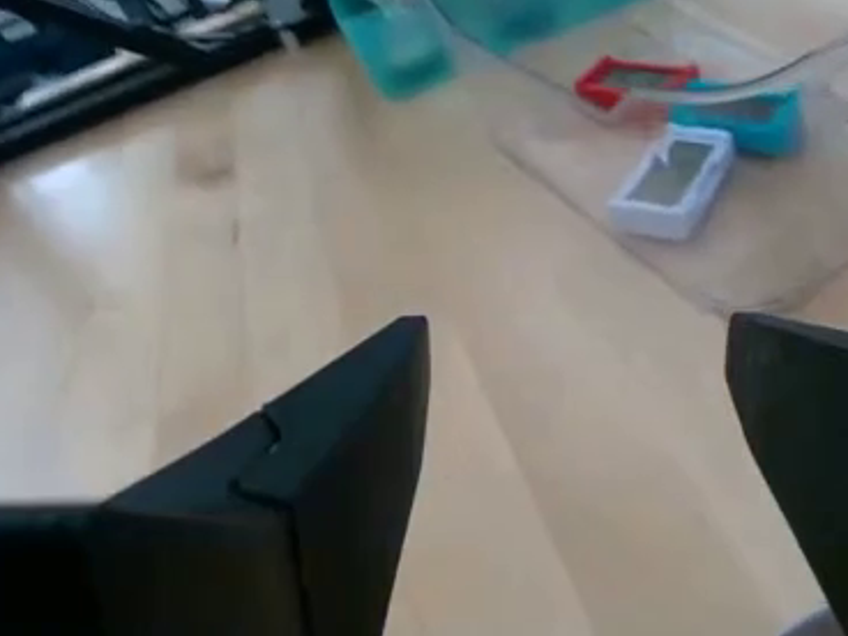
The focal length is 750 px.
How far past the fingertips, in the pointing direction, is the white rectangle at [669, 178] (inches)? 9.1 in
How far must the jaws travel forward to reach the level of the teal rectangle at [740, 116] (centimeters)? 26.2 cm
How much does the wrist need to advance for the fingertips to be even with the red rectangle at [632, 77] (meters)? 0.331 m
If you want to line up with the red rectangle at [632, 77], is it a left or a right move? Right
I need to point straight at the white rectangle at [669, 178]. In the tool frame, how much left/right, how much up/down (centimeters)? Right: 5.7 cm, down: 4.6 cm
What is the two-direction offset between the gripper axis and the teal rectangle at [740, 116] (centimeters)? Right: 9.6 cm, down: 2.5 cm
